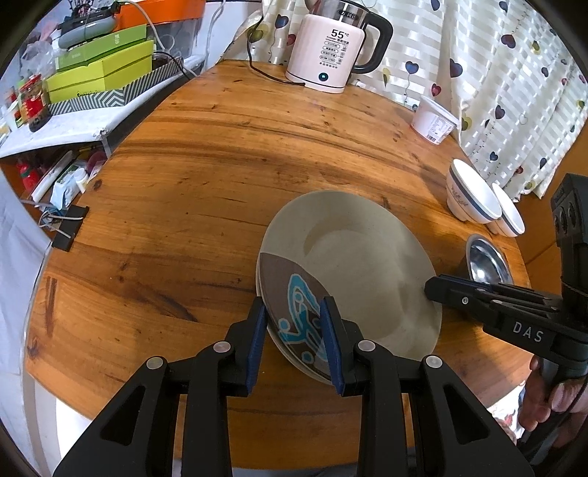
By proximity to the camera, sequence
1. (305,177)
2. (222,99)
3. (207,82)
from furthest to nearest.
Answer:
(207,82)
(222,99)
(305,177)

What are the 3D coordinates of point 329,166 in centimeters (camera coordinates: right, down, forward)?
(4.5, -9.6, 25.7)

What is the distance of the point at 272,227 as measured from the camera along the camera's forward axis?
140 mm

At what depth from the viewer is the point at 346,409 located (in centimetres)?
12.8

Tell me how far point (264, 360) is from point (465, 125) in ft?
3.104

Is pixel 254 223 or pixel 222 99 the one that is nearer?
pixel 254 223

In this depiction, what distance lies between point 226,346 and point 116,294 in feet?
0.398

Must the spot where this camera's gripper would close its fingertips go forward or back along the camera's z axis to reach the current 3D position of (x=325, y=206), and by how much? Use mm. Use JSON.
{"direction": "forward", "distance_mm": 40}

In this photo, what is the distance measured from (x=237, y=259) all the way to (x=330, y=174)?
150mm

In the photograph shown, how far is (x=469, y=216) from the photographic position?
24.2 centimetres

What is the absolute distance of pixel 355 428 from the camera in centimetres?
12.0

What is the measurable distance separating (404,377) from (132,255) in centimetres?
19.2

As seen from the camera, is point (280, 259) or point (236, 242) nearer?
point (280, 259)

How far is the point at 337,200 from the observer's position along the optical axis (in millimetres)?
176

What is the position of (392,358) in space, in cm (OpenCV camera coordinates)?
(3.6, 4.0, 6.8)

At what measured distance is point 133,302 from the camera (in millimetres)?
132

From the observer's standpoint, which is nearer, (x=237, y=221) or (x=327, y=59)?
(x=237, y=221)

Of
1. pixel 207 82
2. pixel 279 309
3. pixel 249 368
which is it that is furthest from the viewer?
pixel 207 82

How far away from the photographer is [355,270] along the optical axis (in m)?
0.164

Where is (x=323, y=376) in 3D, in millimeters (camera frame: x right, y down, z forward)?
(16, 67, 101)

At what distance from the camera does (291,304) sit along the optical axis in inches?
4.76

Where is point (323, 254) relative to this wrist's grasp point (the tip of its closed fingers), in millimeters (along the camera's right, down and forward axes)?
(22, -29, 29)

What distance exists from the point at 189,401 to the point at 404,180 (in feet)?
1.104

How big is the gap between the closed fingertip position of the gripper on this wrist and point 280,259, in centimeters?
2.8

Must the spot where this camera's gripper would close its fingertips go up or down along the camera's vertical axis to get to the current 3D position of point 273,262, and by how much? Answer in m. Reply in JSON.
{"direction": "up", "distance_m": 0.025}

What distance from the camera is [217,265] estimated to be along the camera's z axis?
0.536ft

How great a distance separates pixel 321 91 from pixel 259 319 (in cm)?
49.4
